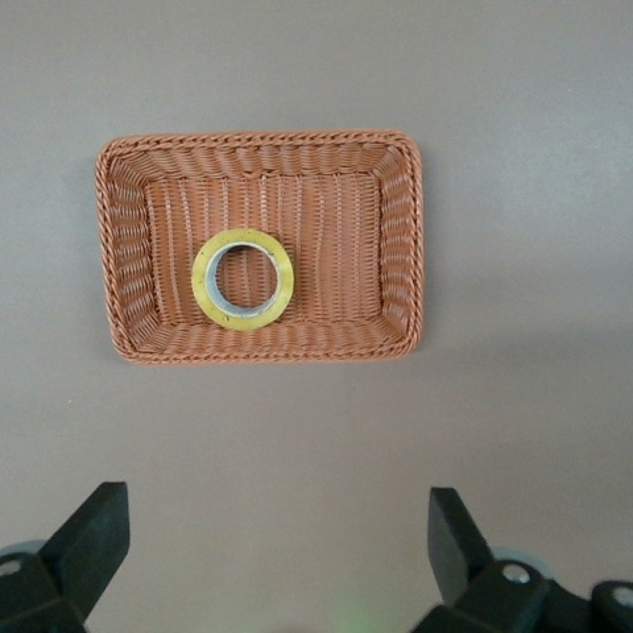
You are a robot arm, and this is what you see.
In image space from the wrist cam, does the gripper go up or down toward the tape? Up.
Estimate the left/right move needed to align the gripper with the tape. A rough figure will do. Spell it out. Seven centimetres to the left.
how much further forward from the jaw tips to the tape
A rough figure will do. Spell it out. Forty-one centimetres.
